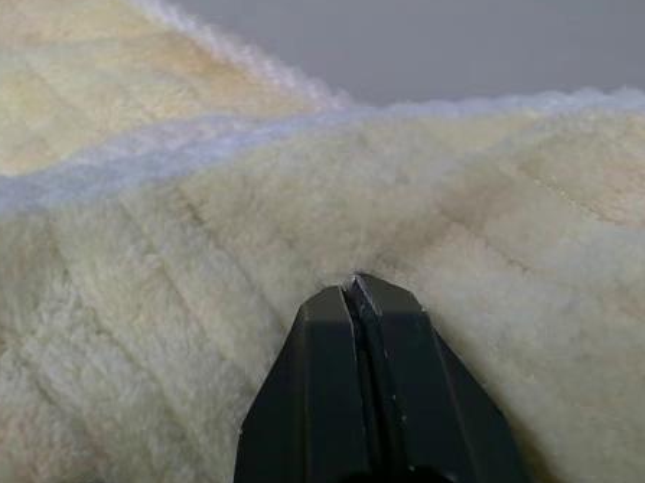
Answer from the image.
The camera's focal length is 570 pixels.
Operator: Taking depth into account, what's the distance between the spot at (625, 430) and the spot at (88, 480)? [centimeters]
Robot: It's about 7.2 centimeters.
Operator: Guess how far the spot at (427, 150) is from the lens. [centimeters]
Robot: About 10.7 centimeters.
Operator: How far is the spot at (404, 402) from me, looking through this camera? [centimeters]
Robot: Roughly 6.4 centimeters from the viewpoint.
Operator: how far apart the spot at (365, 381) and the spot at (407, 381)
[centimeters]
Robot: 0.6 centimeters
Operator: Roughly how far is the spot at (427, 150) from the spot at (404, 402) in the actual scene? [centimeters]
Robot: I'd say 5.7 centimeters.
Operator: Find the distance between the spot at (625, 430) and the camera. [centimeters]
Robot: The depth is 7.5 centimeters.
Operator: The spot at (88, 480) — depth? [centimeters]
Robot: That's 7.4 centimeters.
